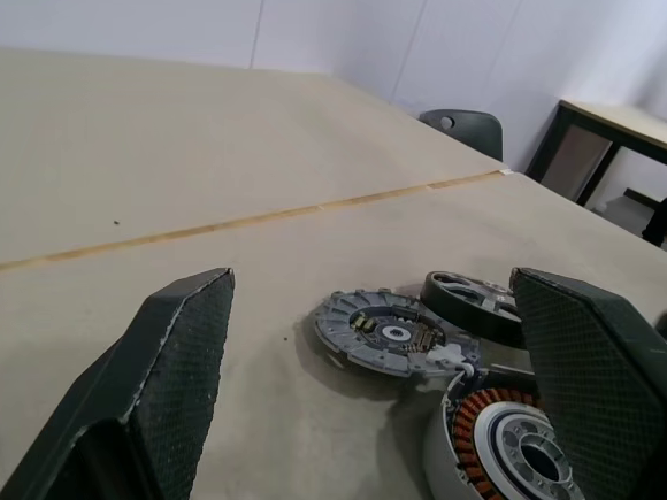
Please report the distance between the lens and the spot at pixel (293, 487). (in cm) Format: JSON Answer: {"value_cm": 16.4}
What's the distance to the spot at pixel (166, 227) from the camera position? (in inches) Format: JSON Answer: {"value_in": 11.0}
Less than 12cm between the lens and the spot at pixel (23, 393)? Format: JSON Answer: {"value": false}
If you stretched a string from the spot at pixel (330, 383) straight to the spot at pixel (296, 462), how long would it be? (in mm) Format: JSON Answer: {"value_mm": 45}
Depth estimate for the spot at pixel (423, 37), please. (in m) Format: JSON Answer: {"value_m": 0.888}
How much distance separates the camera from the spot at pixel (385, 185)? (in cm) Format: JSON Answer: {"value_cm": 44.1}
